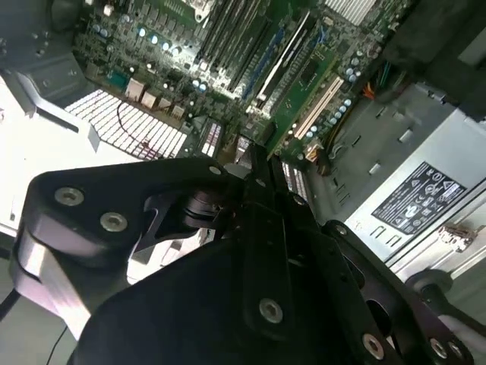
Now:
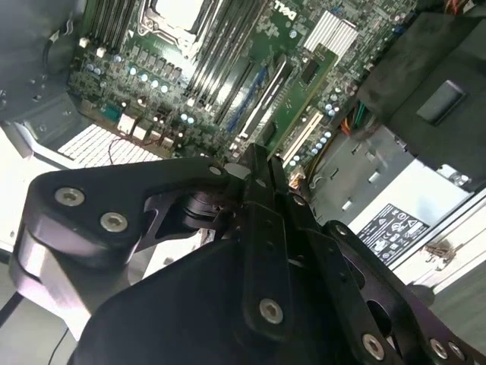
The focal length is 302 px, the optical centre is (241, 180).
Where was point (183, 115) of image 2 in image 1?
[195, 82]
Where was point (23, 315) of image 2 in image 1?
[22, 312]
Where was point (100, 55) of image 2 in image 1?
[107, 14]
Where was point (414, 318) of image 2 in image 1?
on the gripper
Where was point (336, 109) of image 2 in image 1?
[358, 73]
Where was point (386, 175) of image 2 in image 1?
[419, 132]
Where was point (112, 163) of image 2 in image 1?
[121, 125]
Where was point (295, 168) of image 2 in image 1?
[312, 140]
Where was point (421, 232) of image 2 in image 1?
[456, 195]
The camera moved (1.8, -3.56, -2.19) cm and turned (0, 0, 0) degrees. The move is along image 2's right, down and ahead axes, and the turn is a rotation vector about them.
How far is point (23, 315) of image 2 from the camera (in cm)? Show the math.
Same point in image 1: (22, 312)
Lens distortion: small
Without the rotation = (22, 312) rotated by (0, 0, 0) degrees = (22, 312)
Shift in y = 312 - 315 = -3 px, too small to triangulate
Estimated depth: about 157.8 cm
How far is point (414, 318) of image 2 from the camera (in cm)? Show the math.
Same point in image 1: it moves with the camera, so can't triangulate
Estimated depth: about 8.6 cm
